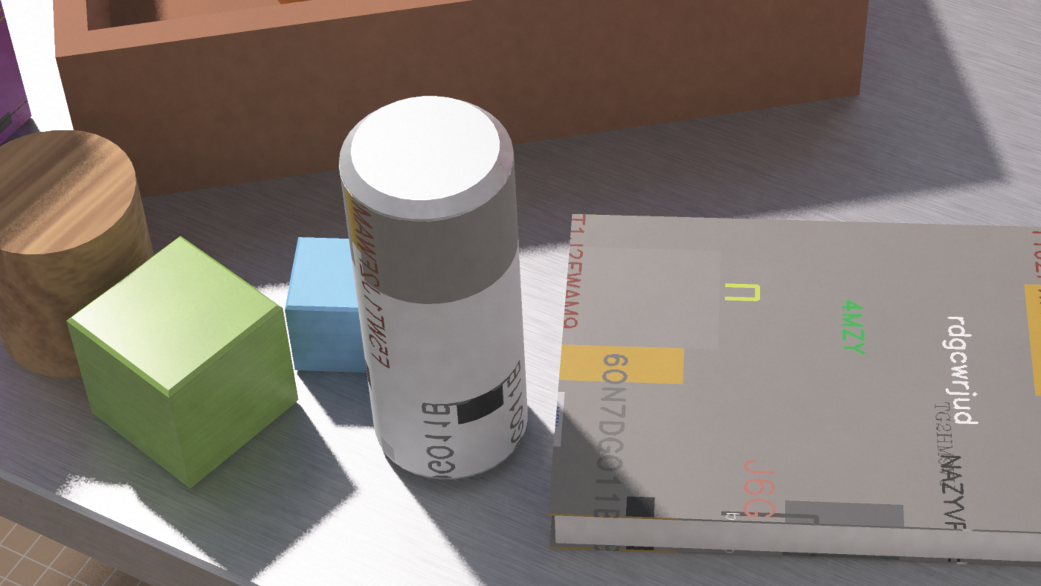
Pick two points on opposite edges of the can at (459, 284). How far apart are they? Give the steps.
Actual span ≈ 5.2 cm
Opposite edges: (357, 298), (520, 276)
Span in pixels = √((520 − 357)² + (298 − 276)²) = 164 px
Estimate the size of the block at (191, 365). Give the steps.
Actual span ≈ 7.0 cm
Opposite edges: (122, 280), (251, 438)
Span in pixels = √((251 − 122)² + (438 − 280)²) = 204 px
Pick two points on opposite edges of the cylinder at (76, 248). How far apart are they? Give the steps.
Actual span ≈ 8.7 cm
Opposite edges: (76, 131), (76, 377)
Span in pixels = 377 − 131 = 246 px
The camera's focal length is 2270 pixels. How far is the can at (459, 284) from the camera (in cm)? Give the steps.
Depth = focal length × actual span ÷ span in pixels = 2270 × 5.2 ÷ 164 = 72.0 cm
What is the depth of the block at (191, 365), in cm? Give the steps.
Depth = focal length × actual span ÷ span in pixels = 2270 × 7.0 ÷ 204 = 77.9 cm
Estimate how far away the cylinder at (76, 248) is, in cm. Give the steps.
Depth = focal length × actual span ÷ span in pixels = 2270 × 8.7 ÷ 246 = 80.3 cm
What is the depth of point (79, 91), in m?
0.82
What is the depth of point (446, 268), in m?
0.69
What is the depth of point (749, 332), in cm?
78.4
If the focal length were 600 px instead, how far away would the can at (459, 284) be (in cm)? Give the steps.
Depth = focal length × actual span ÷ span in pixels = 600 × 5.2 ÷ 164 = 19.0 cm
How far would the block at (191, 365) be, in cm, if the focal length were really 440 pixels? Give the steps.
Depth = focal length × actual span ÷ span in pixels = 440 × 7.0 ÷ 204 = 15.1 cm
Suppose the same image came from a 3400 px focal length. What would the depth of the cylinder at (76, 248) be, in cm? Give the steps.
Depth = focal length × actual span ÷ span in pixels = 3400 × 8.7 ÷ 246 = 120.2 cm
